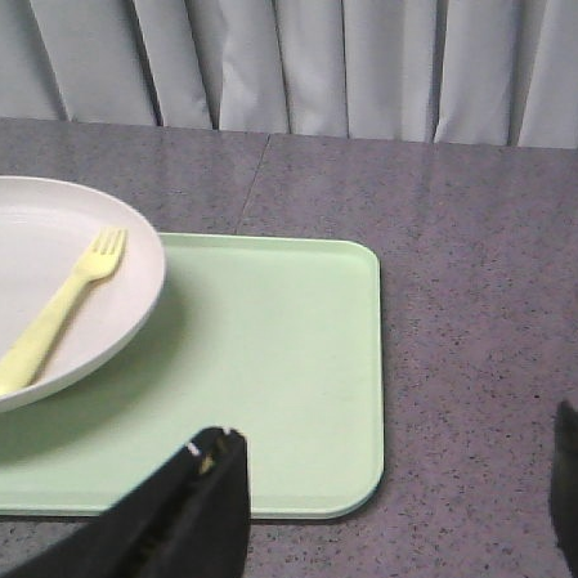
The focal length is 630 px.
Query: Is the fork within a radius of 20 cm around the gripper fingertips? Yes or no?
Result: No.
